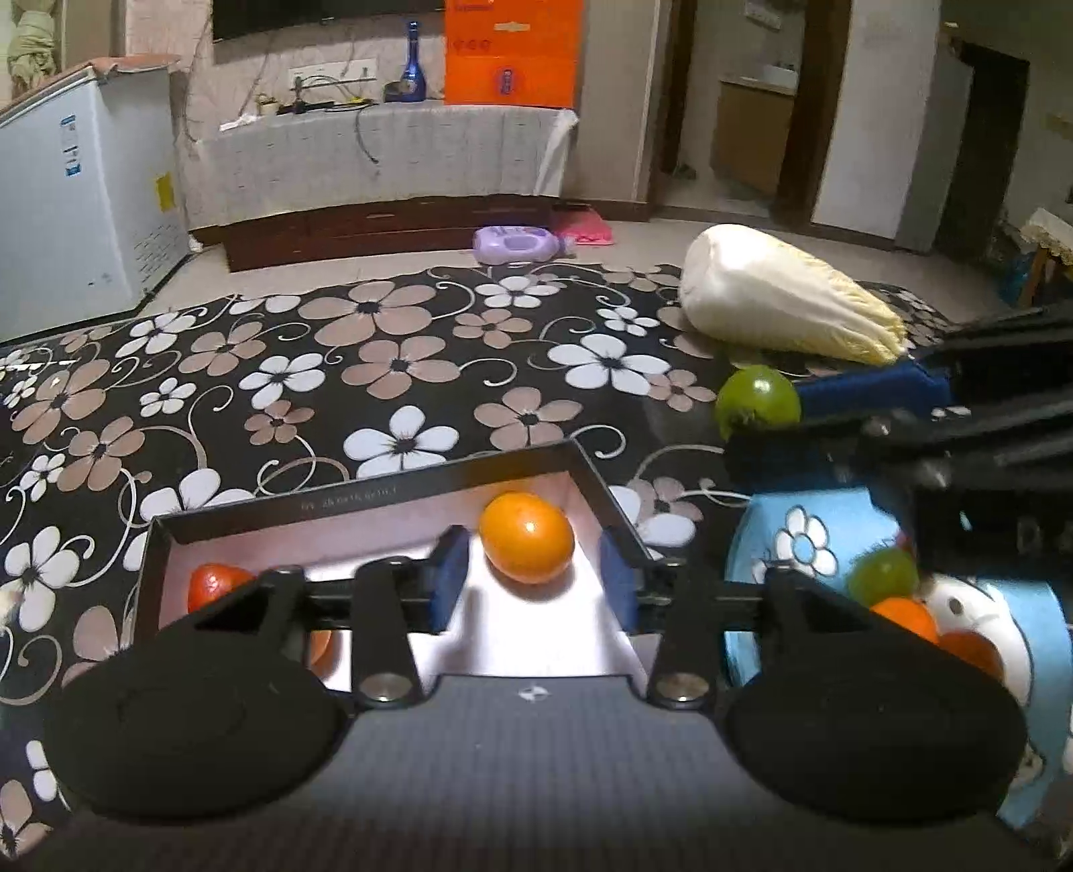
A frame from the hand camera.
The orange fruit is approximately 3.3 centimetres in width.
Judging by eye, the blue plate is 20.2 centimetres from the camera.
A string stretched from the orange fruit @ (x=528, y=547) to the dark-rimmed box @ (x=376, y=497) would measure 6.1 centimetres.
